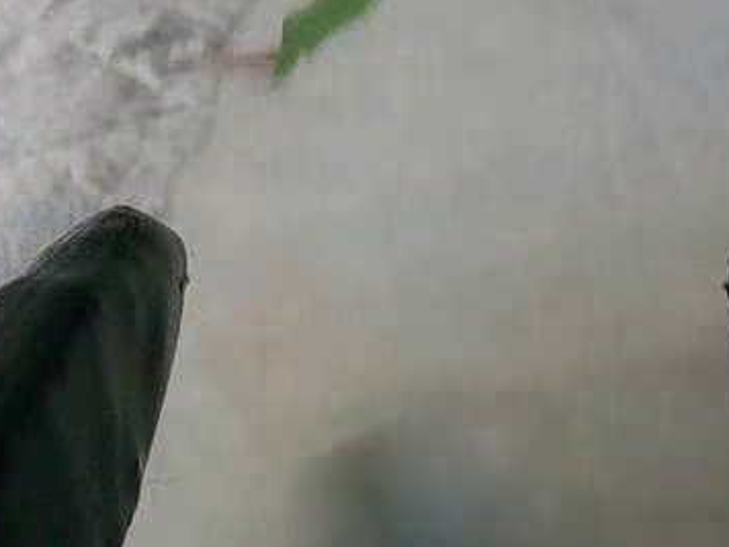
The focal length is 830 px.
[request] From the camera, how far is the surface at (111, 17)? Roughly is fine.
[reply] 60 cm
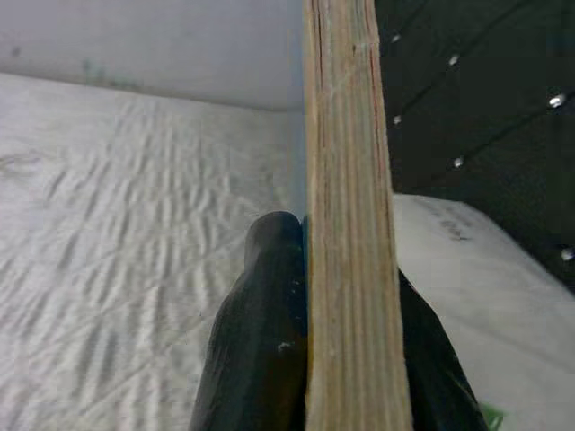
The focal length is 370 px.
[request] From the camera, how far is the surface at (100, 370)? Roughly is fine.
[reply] 43 cm
